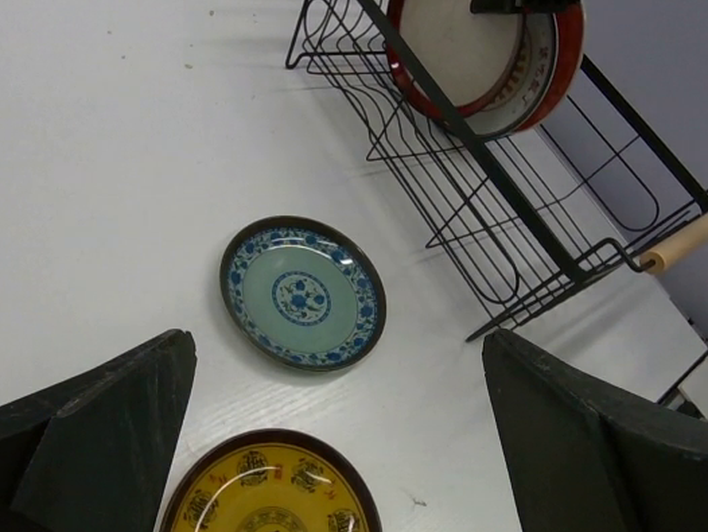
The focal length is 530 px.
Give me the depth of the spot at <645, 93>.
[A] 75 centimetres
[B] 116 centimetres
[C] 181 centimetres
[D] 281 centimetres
A
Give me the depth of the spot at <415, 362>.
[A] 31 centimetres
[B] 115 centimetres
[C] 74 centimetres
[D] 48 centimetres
D
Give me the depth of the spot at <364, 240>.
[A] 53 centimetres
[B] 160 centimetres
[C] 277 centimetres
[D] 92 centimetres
A
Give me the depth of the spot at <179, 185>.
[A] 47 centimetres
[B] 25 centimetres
A
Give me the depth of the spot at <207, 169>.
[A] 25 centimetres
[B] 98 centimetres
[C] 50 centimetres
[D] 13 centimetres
C
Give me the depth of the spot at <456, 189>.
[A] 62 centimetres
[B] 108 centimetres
A
